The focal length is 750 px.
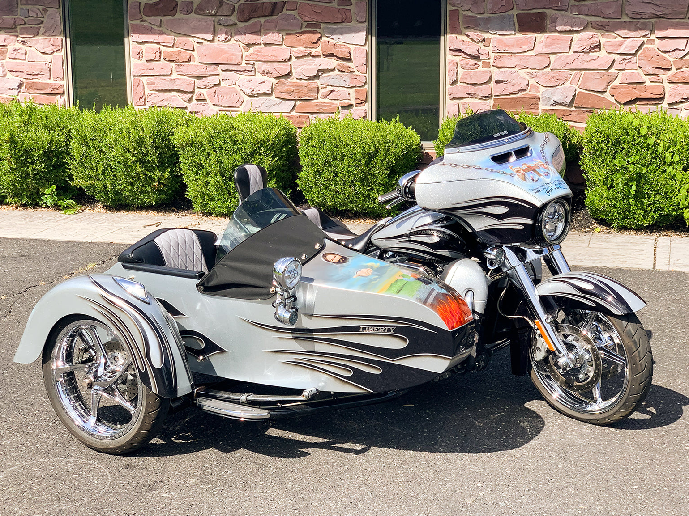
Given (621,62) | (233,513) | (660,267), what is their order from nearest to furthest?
1. (233,513)
2. (660,267)
3. (621,62)

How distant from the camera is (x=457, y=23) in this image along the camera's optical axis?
30.7ft

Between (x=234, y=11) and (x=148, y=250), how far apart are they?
6.81 metres

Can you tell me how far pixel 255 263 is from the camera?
12.2 feet

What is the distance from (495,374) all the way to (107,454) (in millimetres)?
2373

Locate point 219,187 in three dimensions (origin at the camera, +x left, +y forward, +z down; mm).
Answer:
(1527, 9185, -859)

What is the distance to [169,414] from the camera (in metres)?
3.75

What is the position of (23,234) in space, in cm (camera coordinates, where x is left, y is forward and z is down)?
(367, 859, -27)

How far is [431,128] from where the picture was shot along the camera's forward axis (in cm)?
986

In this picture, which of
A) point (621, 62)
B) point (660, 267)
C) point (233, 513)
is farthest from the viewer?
point (621, 62)

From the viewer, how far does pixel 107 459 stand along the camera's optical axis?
3.78 metres

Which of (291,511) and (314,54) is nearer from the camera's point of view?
(291,511)

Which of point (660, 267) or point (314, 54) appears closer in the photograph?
point (660, 267)

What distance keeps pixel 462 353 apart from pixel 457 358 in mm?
42

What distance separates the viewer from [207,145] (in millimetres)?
9132

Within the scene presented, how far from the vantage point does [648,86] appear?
8.89m

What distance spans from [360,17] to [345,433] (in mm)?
6942

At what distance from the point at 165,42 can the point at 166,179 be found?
2.29m

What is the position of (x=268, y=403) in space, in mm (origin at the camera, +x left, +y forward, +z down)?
(371, 3696, 713)

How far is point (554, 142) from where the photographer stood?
168 inches

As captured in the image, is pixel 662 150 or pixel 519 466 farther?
pixel 662 150

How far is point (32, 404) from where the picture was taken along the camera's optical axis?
441cm

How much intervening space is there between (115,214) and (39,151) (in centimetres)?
127
